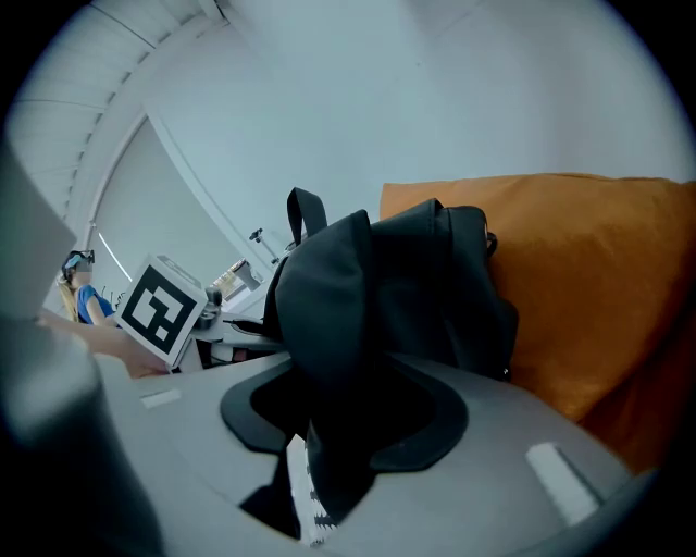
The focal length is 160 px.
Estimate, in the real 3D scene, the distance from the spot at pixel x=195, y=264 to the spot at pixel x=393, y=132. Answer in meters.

2.008 meters.

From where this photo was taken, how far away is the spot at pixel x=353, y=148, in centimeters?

70.6 centimeters.

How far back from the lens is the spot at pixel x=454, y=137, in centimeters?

24.5 centimeters.

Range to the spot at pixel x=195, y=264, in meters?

1.358 meters.

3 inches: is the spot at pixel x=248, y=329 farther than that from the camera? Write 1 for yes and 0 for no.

1

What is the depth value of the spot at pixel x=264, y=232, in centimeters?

125.4 centimeters.

